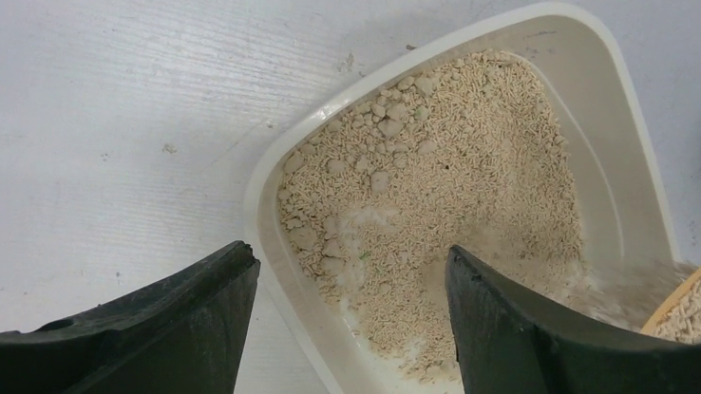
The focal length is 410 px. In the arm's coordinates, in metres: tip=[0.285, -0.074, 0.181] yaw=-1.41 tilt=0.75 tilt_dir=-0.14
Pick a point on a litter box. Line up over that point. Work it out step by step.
Litter box: pixel (626, 133)
Where the gripper would land: (299, 190)
Error right in the picture ≈ 0.232 m
Error up in the picture ≈ 0.042 m
Picture right, in the arm's axes = (cos(yaw), sin(yaw)) = (cos(-1.41), sin(-1.41)) = (0.160, -0.987)
Picture up, in the arm's axes = (-sin(yaw), cos(yaw)) = (0.987, 0.160)
Move = error right × picture right + error up × picture up = 0.232 × (0.160, -0.987) + 0.042 × (0.987, 0.160) = (0.079, -0.222) m
Goal = tip + move = (0.285, -0.074) + (0.079, -0.222) = (0.364, -0.296) m
Length of the move = √(0.079² + (-0.222)²) = 0.236 m
Lined up before the move (within 0.02 m)? 0.236 ≥ 0.02, so no
